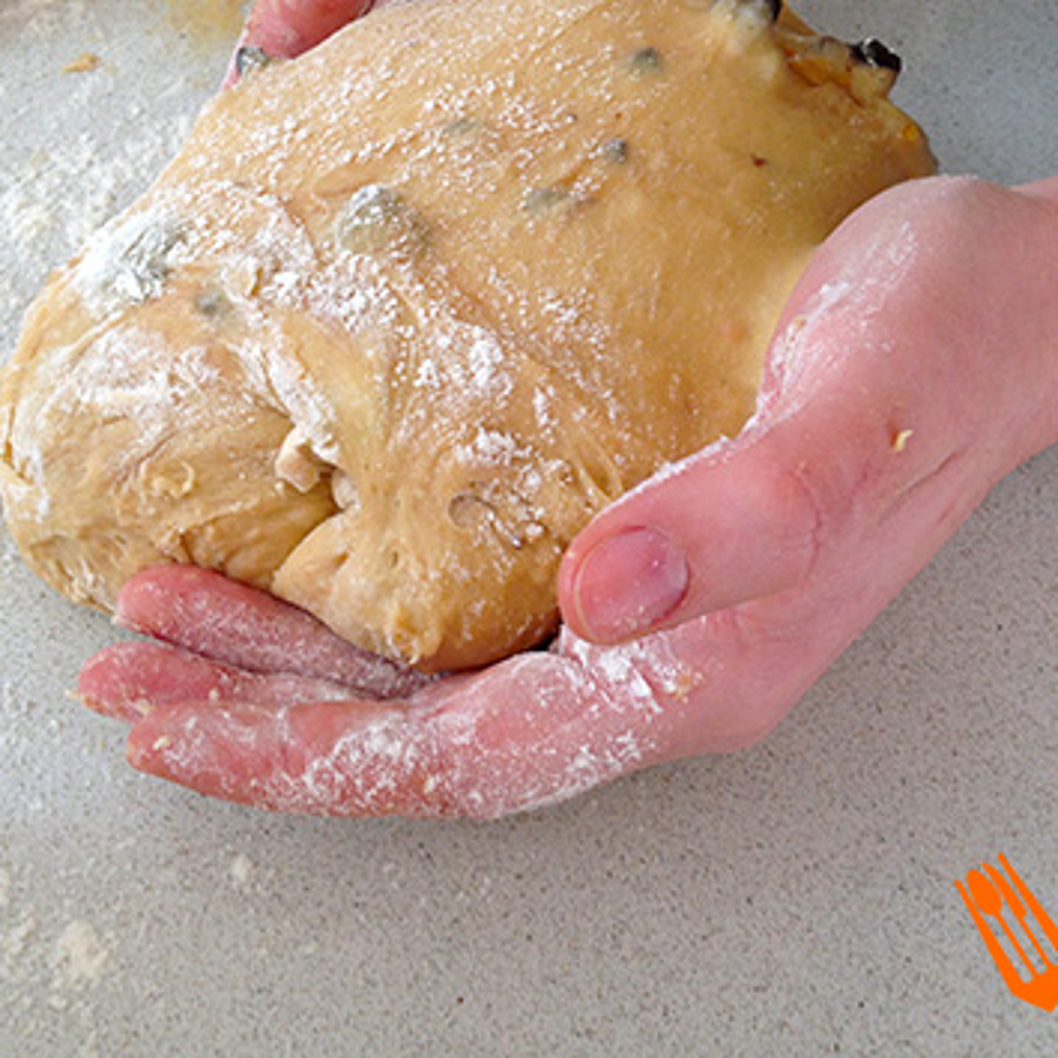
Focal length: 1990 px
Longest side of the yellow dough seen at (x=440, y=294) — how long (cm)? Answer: 18.9
